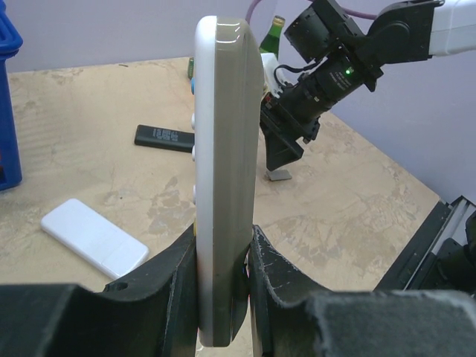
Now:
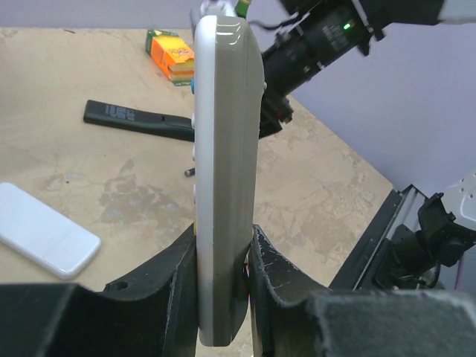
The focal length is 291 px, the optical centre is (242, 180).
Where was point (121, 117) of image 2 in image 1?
[166, 138]
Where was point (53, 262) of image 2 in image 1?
[109, 267]
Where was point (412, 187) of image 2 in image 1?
[462, 198]
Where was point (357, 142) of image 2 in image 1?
[398, 153]
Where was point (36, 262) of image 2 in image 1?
[95, 267]
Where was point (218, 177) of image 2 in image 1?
moved
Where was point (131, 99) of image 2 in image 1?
[175, 121]
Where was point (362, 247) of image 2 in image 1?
[404, 261]
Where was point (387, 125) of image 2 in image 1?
[430, 134]
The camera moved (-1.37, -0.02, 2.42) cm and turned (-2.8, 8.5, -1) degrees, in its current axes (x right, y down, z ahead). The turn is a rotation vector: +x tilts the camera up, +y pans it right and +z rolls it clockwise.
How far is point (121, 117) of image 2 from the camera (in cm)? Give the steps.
Same point in image 1: (166, 138)
Lens distortion: small
Corrected for the turn = (166, 138) rotated by (2.8, -8.5, 1) degrees = (118, 119)
Parallax in x = 118 - 121 = -3 px, too small to triangulate
Depth by eye ≈ 46.6 cm
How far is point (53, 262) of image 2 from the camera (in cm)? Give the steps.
Same point in image 1: (109, 267)
Lens distortion: small
Corrected for the turn = (109, 267) rotated by (2.8, -8.5, 1) degrees = (53, 255)
Parallax in y = 255 - 262 = -7 px, too small to triangulate
Depth by eye ≈ 29.2 cm
